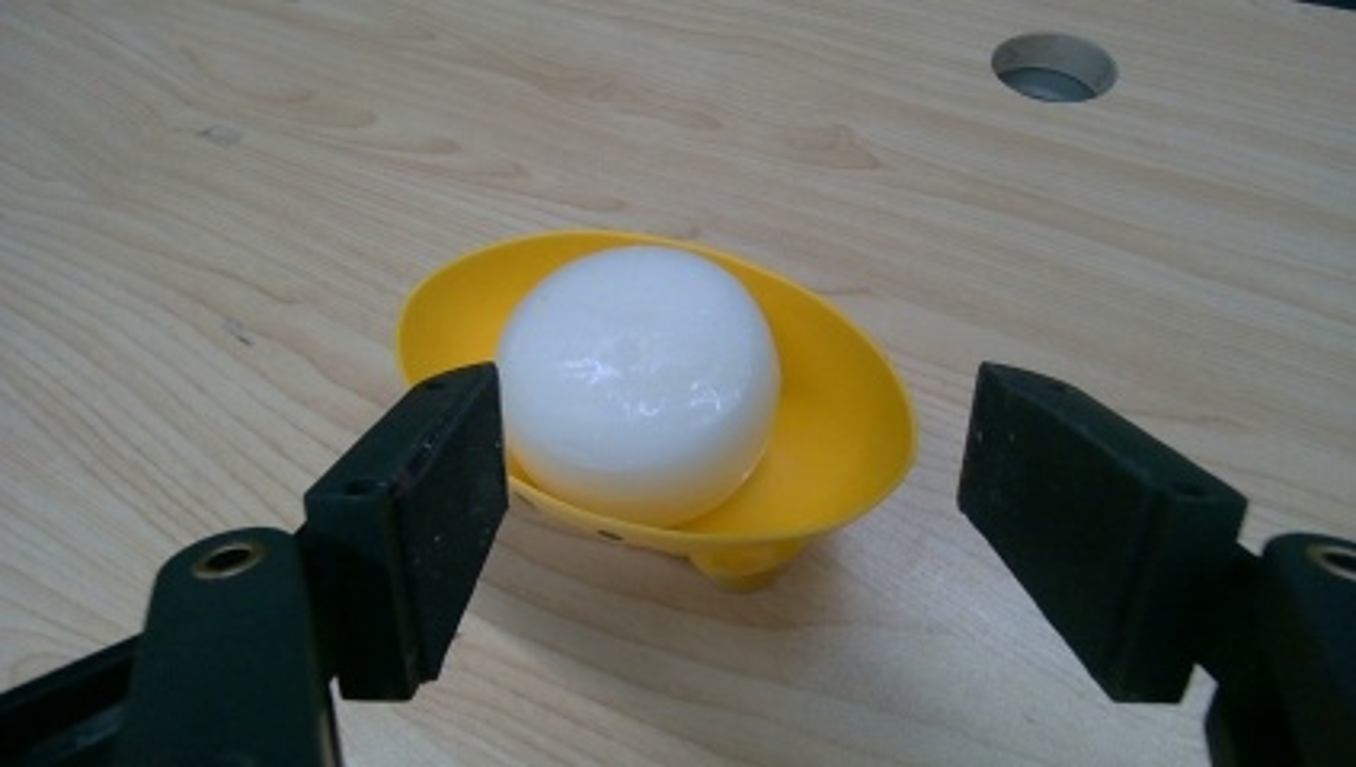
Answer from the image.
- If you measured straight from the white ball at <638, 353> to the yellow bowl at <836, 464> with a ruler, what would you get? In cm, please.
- Approx. 5.5 centimeters.
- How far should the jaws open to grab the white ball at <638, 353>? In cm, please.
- Approx. 6.3 centimeters.
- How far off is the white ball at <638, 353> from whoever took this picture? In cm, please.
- Approx. 15.2 centimeters.
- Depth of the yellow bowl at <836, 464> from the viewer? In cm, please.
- Approx. 16.5 centimeters.
